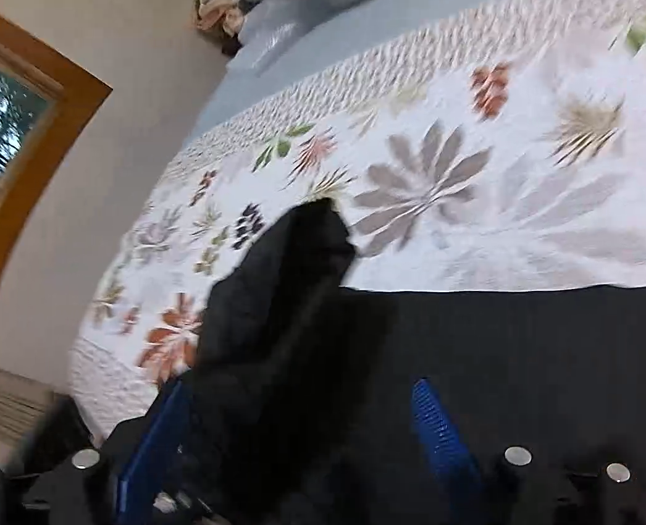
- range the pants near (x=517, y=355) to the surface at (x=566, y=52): 0.35 m.
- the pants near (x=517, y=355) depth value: 0.16 m.
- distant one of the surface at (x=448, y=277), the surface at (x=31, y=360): The surface at (x=31, y=360).
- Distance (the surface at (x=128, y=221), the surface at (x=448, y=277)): 1.54 m.
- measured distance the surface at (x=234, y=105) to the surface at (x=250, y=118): 0.19 m.
